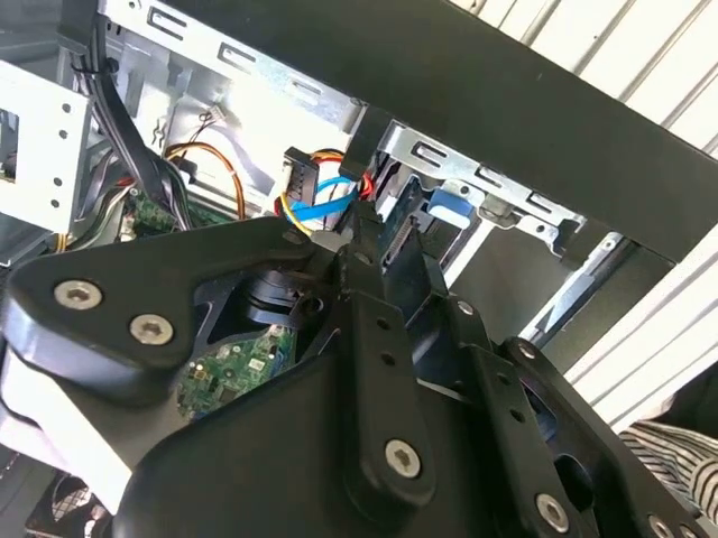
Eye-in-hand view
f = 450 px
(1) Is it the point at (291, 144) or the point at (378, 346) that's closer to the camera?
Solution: The point at (378, 346).
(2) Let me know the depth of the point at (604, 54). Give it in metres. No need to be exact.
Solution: 0.29 meters.
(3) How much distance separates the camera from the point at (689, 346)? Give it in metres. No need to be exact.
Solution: 0.42 meters.
